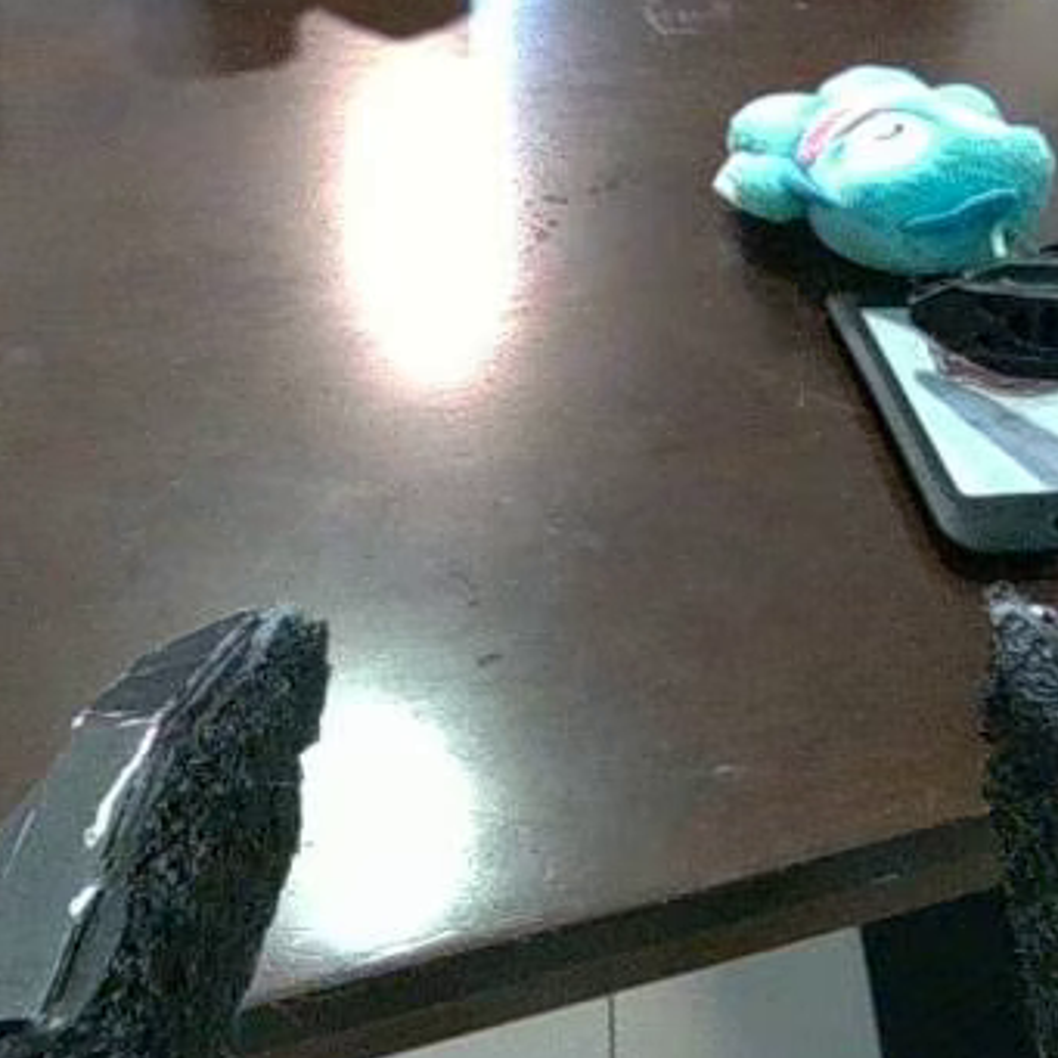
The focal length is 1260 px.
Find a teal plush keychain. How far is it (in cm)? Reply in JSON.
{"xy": [910, 178], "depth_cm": 32.8}
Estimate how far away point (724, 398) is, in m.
0.312
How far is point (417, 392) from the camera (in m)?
0.316
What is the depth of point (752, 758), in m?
0.235
